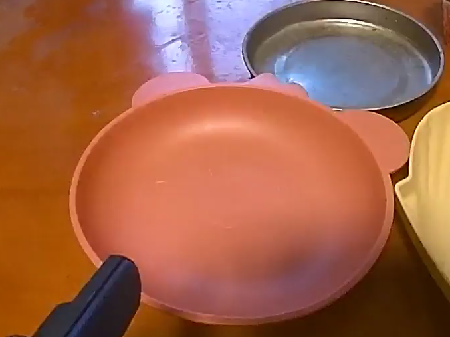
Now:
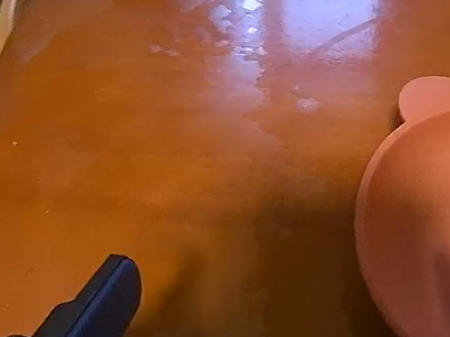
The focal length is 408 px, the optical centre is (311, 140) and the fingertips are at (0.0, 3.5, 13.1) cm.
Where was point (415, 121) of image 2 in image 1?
[128, 113]
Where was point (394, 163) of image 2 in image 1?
[105, 149]
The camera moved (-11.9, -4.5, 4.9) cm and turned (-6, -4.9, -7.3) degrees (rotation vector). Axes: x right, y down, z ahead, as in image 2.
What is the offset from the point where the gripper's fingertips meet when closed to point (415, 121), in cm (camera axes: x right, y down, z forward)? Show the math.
Same point in image 1: (128, 113)
Lens distortion: large, but it mostly cancels out here
Without the rotation = (128, 113) rotated by (6, 4.9, 7.3) degrees = (173, 51)
Shift in x = 173 - 415 = -242 px
Pixels from centre = 173 - 311 = -138 px
Depth = (focal length × move right - pixels from centre × move ahead) / shift = (408 × (-11.9) - (-138) × 4.9) / (-242) = (-4855.2 - (-676.2)) / (-242) = -4179 / (-242) = 17.3 cm
Right of the camera = (x - centre x) × depth / focal length = (415 - 311) × 17.3 / 408 = 4.4 cm
Down from the camera = (y - centre y) × depth / focal length = (121 - 140) × 17.3 / 408 = -0.8 cm
Offset = (right, down, depth) - fingertips = (4.4, -0.8, 17.3) - (0.0, 3.5, 13.1) = (4.4, -4.3, 4.2) cm
Between the fingers? no
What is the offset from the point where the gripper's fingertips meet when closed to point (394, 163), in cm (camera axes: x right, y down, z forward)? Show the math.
Same point in image 1: (105, 149)
Lens distortion: too large to triangulate
Depth by eye ≈ 16.2 cm
Right of the camera = (x - centre x) × depth / focal length = (394 - 311) × 16.2 / 408 = 3.3 cm
Down from the camera = (y - centre y) × depth / focal length = (163 - 140) × 16.2 / 408 = 0.9 cm
Offset = (right, down, depth) - fingertips = (3.3, 0.9, 16.2) - (0.0, 3.5, 13.1) = (3.3, -2.6, 3.1) cm
Between the fingers? no
